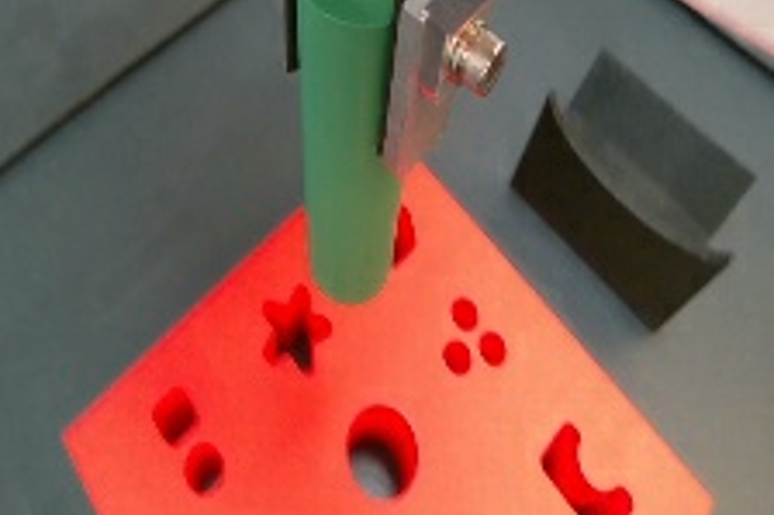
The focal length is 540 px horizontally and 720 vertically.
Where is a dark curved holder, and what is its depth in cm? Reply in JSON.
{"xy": [651, 181], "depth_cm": 38.8}
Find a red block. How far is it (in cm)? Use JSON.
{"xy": [537, 495], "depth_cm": 25.9}
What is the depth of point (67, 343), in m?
0.333
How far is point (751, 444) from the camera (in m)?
0.320
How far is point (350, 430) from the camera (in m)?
0.279
